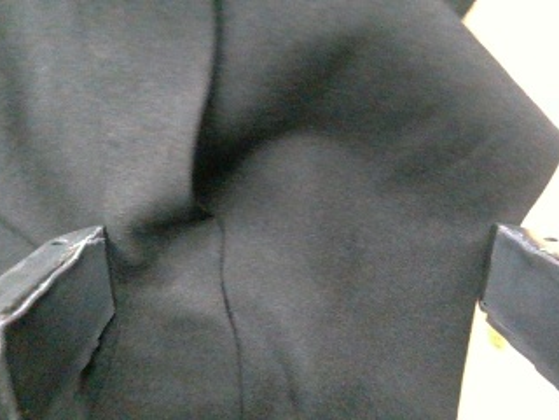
viewer distance to the spot at pixel (x=469, y=90) (centimeters): 9.0
the spot at pixel (x=465, y=226) distance from the spot at pixel (x=222, y=42) (centimeters): 7.0
the spot at pixel (x=425, y=399) camera depth (centimeters): 8.3
lens-to-spot at pixel (x=369, y=228) distance (centimeters): 9.0
the spot at pixel (x=425, y=399) → the spot at pixel (x=369, y=228) length (centimeters): 3.9
